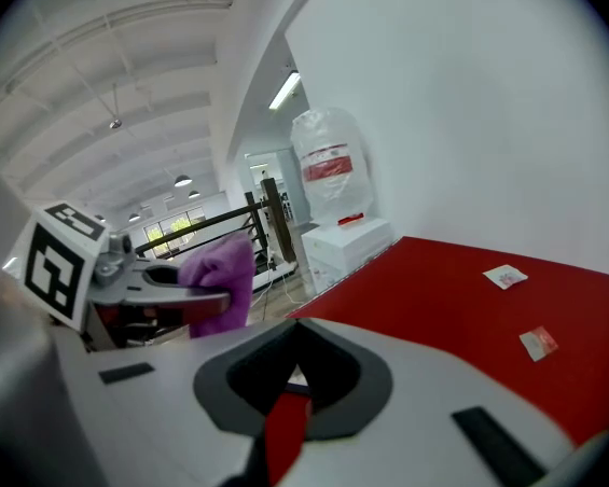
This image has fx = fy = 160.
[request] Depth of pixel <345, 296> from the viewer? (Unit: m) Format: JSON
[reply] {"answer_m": 0.422}
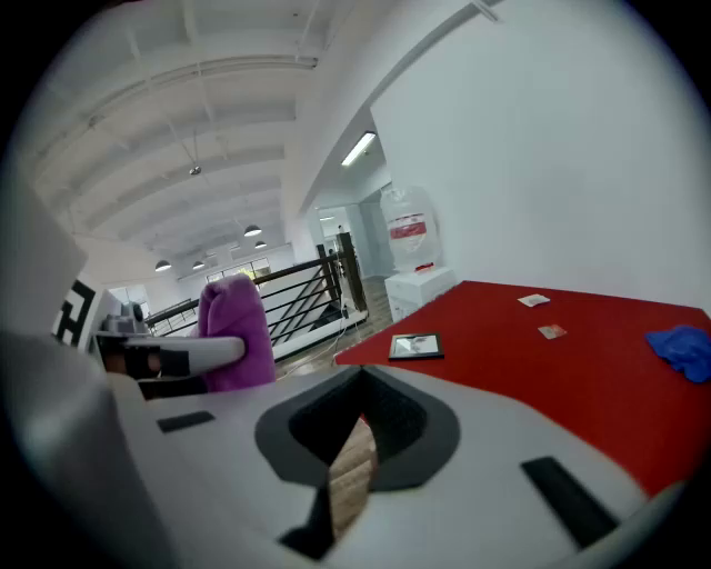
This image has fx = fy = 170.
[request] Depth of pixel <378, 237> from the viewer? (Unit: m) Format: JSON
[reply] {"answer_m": 5.083}
